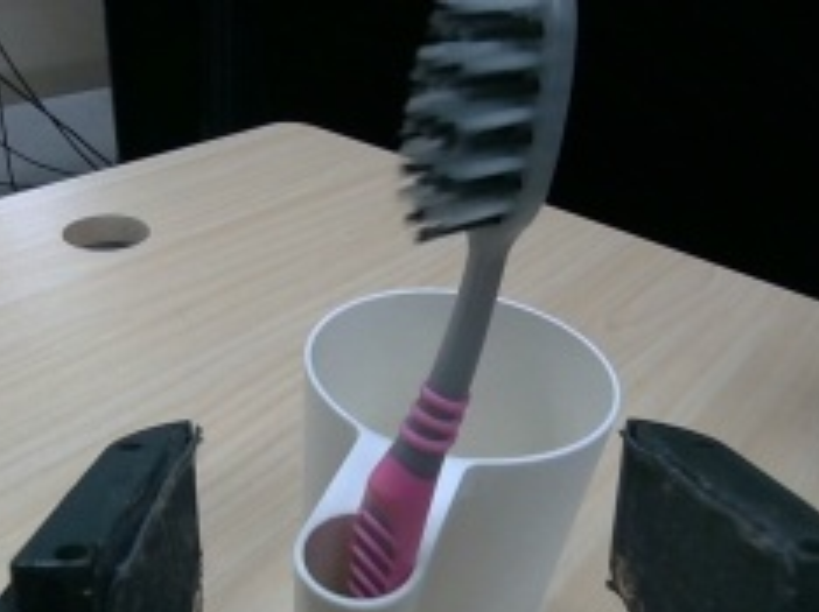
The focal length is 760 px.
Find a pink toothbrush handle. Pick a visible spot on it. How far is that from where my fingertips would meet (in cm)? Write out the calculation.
Where the fingertips would meet: at (414, 470), depth: about 11.4 cm
Pink toothbrush handle: at (397, 487), depth: about 12.1 cm
Forward = object depth - fingertip depth = 12.1 - 11.4 = 0.7 cm
Right of the fingertips: about -0.2 cm
Down from the fingertips: about 0.3 cm
Total distance = sqrt(forward^2 + right^2 + down^2) = sqrt(0.7^2 + (-0.2)^2 + 0.3^2) = 0.8 cm
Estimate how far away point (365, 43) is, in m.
1.110
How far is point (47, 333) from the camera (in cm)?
35.4
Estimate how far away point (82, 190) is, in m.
0.489
